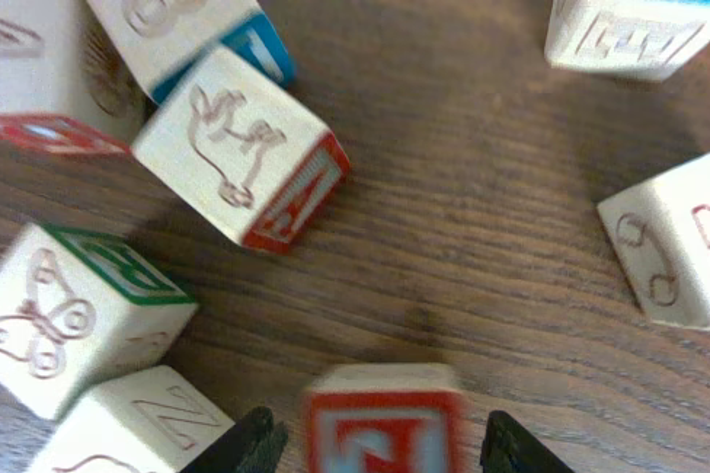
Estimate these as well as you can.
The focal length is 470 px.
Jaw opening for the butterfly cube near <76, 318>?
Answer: 1.4 inches
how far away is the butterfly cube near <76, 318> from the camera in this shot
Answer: 3.8 inches
